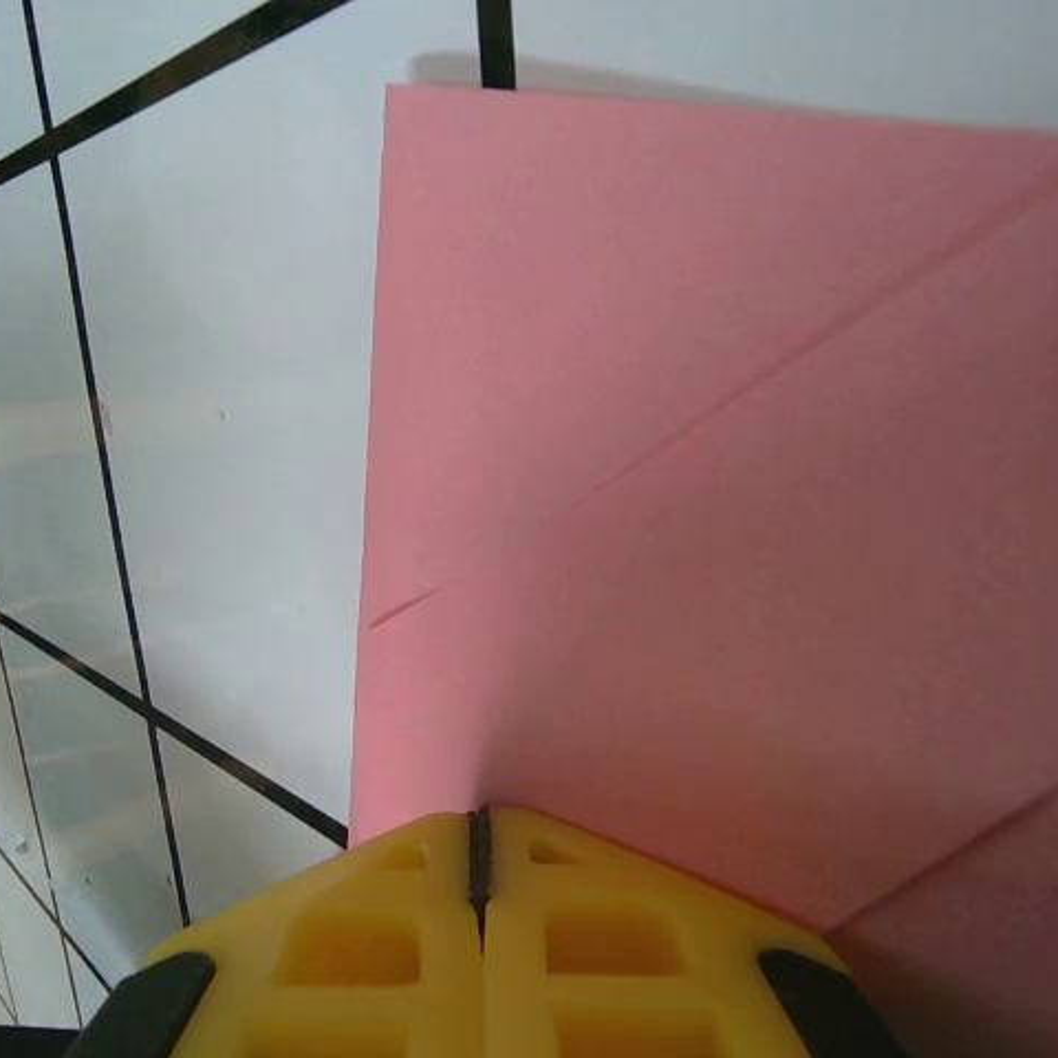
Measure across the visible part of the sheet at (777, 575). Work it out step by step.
Actual span ~ 5.9 cm
Edge pixels: (761, 900), (801, 116)
Apparent span = sqrt((801 - 761)**2 + (900 - 116)**2) = 785 px
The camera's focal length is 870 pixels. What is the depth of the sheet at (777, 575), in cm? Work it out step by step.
Distance = focal length * actual span / apparent span = 870 * 5.9 / 785 = 6.5 cm
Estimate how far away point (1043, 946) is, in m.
0.056
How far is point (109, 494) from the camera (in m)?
0.154
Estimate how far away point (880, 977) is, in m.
0.065
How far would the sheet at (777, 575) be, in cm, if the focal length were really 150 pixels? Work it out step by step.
Distance = focal length * actual span / apparent span = 150 * 5.9 / 785 = 1.1 cm
